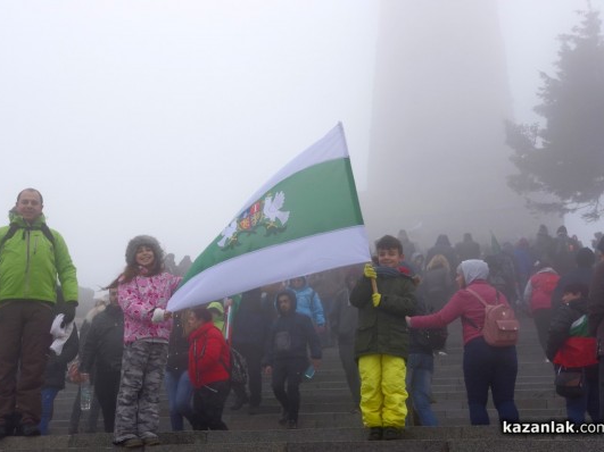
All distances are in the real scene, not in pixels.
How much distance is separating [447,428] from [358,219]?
159 cm

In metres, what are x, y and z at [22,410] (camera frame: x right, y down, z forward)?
(-2.18, 1.44, 6.26)

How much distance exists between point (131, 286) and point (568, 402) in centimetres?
376

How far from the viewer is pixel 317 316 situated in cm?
1075

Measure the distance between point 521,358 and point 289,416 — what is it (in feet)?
13.8

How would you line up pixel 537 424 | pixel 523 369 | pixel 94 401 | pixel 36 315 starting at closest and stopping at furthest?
pixel 537 424 < pixel 36 315 < pixel 94 401 < pixel 523 369

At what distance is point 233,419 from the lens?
876 cm

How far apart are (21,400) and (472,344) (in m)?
3.56

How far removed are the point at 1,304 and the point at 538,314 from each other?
21.4 feet

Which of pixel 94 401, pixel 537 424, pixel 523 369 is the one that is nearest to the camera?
pixel 537 424

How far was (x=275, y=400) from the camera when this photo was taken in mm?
9692

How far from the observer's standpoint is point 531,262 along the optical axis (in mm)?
16141

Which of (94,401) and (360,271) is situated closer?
(94,401)

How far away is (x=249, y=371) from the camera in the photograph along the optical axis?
934 cm

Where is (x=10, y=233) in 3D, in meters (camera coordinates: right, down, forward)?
(-2.39, 0.06, 6.58)

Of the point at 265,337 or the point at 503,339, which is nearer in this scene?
the point at 503,339

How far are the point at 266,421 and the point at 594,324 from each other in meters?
3.80

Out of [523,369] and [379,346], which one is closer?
[379,346]

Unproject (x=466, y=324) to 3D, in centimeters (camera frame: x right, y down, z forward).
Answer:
(133, 79, 652)

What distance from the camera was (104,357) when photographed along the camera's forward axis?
7.66m

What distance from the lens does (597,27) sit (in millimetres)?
32223

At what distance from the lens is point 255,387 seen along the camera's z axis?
9.17 metres

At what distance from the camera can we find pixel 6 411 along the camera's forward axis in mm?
6224
